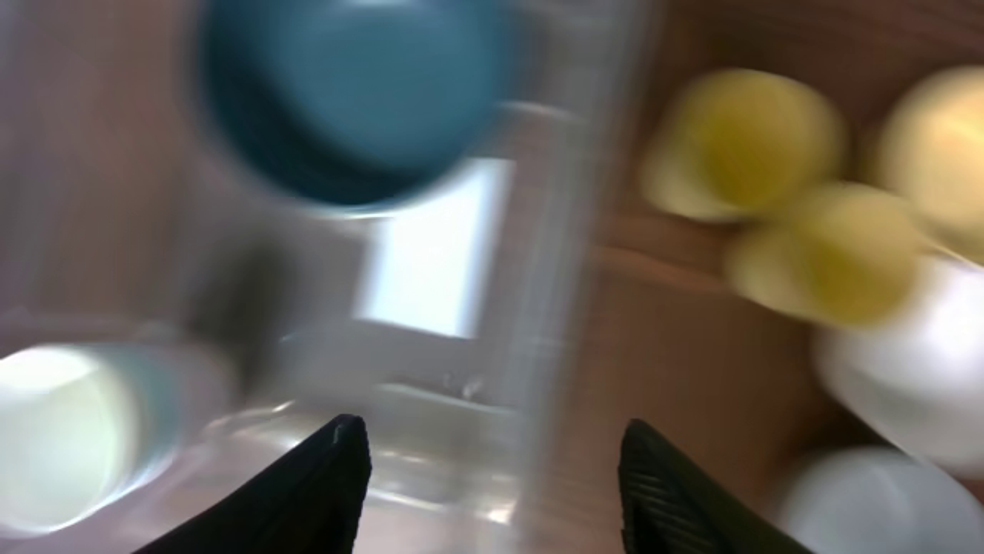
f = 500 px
How far does the yellow cup located at (746,145) sit from the gripper fingertips, in mm?
=> It's 246 mm.
